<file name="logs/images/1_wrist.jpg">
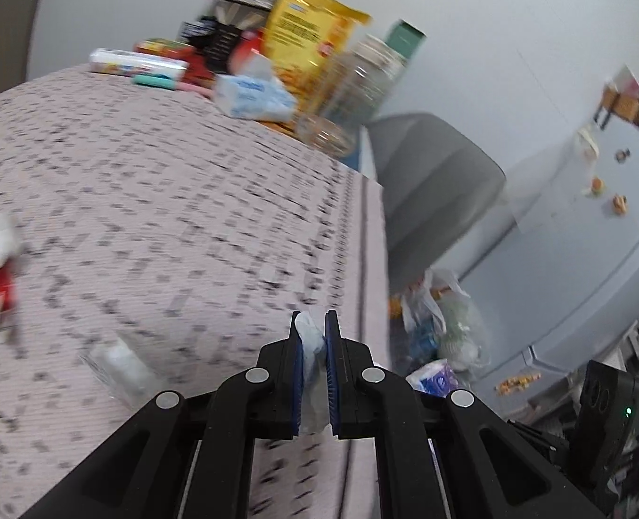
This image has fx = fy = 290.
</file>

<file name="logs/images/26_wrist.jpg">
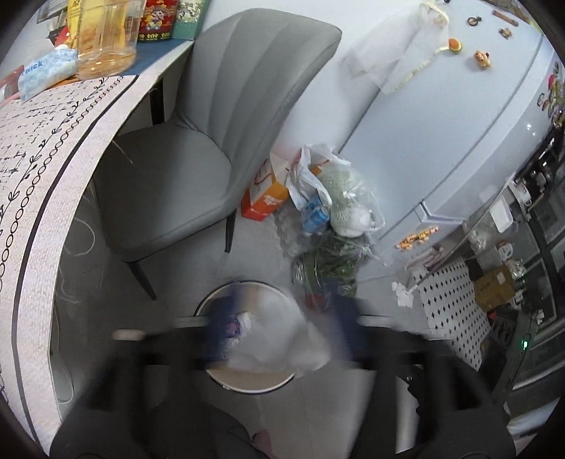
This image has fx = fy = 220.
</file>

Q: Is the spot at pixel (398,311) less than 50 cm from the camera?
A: no
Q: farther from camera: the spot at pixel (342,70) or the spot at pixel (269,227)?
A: the spot at pixel (269,227)
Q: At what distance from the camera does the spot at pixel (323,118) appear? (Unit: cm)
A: 85.5 cm
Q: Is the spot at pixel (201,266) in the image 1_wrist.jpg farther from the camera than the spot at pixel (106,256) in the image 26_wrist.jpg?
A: no
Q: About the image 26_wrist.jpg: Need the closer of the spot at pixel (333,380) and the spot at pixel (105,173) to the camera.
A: the spot at pixel (105,173)
